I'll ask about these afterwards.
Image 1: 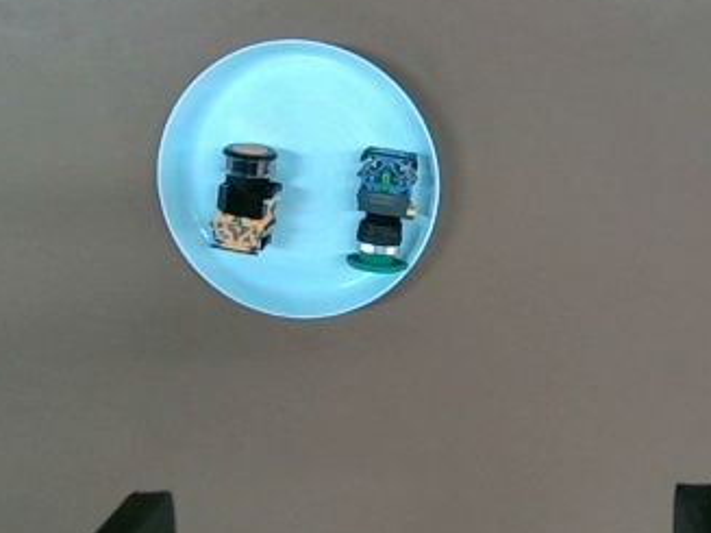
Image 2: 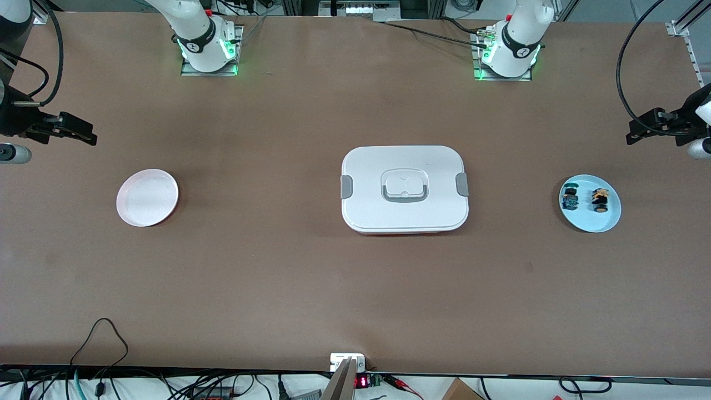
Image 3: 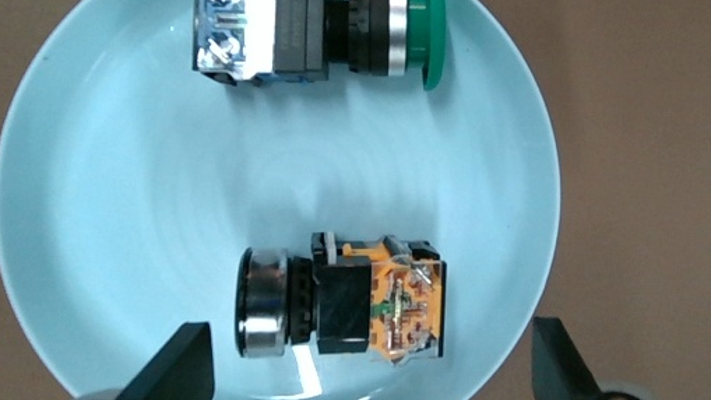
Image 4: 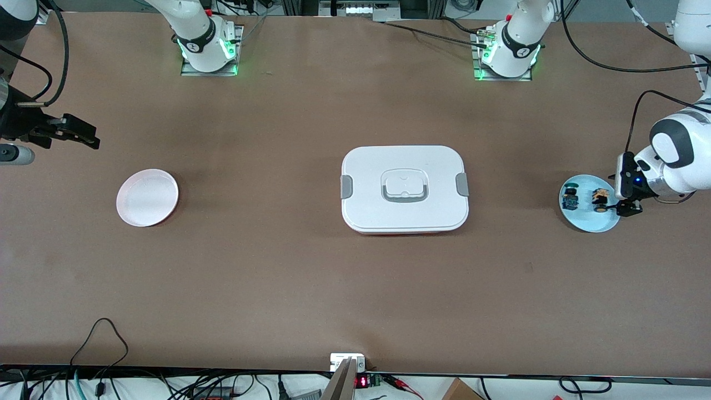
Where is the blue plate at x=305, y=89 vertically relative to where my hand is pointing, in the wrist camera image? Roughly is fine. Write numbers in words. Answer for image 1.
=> Nine centimetres up.
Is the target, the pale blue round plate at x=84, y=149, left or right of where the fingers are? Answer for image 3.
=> Left.
